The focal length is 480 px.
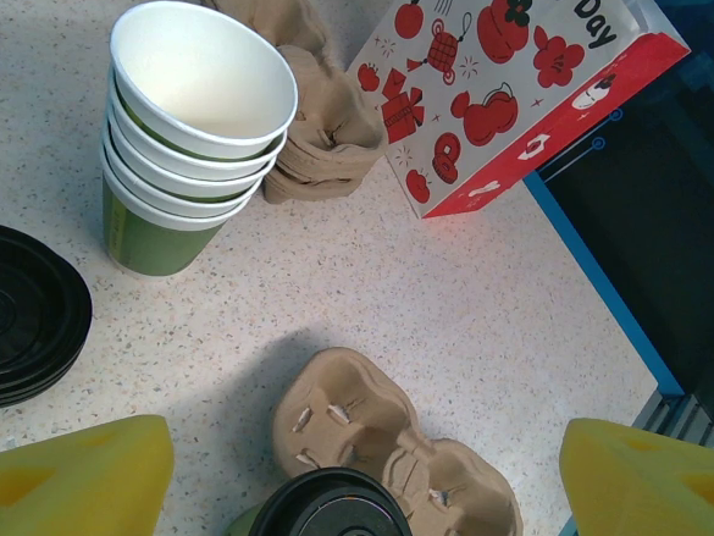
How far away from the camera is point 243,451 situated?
1.069 feet

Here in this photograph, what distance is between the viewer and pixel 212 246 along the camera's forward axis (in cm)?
38.5

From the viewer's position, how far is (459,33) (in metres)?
0.448

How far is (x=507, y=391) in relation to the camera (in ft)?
1.570

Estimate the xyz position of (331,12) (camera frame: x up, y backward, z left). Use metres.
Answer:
(0.340, -0.629, 0.034)

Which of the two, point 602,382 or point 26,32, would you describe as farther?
point 602,382

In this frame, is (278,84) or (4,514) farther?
(278,84)

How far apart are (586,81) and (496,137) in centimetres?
9.0

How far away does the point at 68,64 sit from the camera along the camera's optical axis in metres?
0.392

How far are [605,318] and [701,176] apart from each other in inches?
8.29

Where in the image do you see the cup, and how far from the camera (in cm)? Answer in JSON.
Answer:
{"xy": [322, 526], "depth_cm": 21.3}

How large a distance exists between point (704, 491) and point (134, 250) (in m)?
0.304

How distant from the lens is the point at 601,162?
2.178 ft

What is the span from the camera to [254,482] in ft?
1.050

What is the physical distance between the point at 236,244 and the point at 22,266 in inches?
6.29

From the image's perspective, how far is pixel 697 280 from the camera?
2.021 feet

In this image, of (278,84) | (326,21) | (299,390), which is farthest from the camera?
(326,21)

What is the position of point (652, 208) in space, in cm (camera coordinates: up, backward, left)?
(8.0, -63.3, -39.8)
